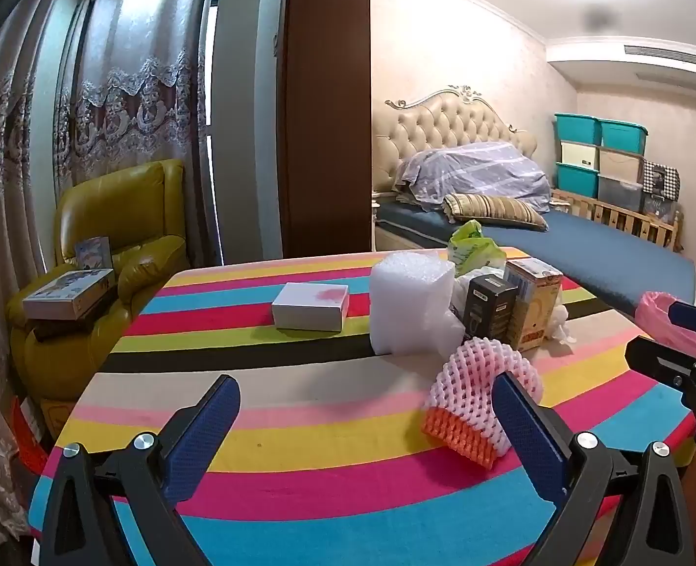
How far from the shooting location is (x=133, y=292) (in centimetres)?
85.6

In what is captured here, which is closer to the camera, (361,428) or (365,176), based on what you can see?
(361,428)

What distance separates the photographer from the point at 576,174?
2625mm

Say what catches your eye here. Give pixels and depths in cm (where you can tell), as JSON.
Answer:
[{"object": "bubble wrap block", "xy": [408, 297], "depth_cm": 27.1}, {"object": "black box", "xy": [489, 307], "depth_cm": 27.7}, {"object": "green bag", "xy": [472, 245], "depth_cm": 39.4}, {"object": "white flat box", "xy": [311, 305], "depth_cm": 36.9}, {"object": "yellow carton", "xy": [534, 303], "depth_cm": 27.9}, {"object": "pink bag", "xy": [663, 320]}]

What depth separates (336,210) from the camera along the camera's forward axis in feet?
2.882

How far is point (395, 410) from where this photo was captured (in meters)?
0.253

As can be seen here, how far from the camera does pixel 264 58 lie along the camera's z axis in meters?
1.224

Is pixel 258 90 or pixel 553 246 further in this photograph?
pixel 258 90

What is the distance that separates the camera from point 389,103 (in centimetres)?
194.9

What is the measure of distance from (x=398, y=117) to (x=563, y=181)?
2377 millimetres

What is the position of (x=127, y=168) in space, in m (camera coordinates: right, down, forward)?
(-1.218, -0.634, 1.247)

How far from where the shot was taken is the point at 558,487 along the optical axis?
0.051 meters

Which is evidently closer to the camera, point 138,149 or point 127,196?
point 127,196

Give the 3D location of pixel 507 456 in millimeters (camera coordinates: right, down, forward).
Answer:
(125, 138, 188)

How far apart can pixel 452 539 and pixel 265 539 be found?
124 millimetres

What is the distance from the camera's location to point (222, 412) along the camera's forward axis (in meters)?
0.096

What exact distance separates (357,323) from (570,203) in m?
3.685

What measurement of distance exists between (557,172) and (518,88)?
1.169 metres
